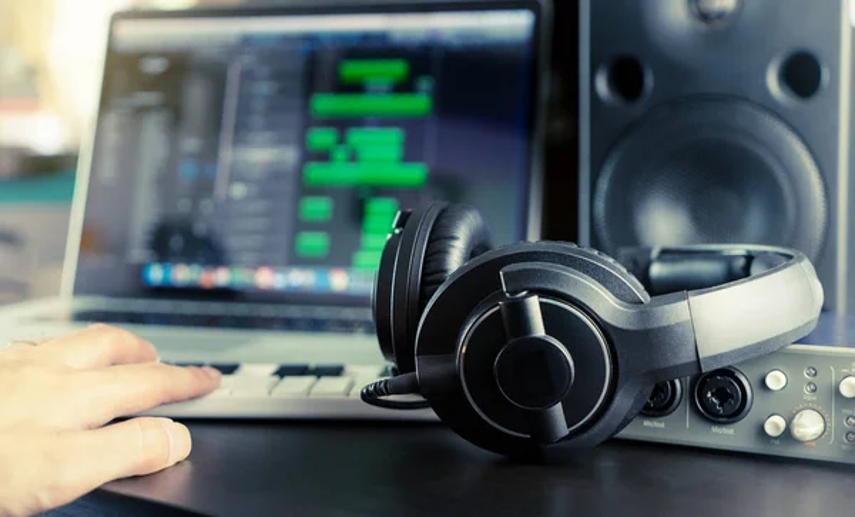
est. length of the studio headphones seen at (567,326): 20.0 cm
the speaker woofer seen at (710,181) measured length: 13.7 cm
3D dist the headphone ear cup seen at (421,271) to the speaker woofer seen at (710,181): 24.4 cm
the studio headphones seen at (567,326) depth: 53.3 cm
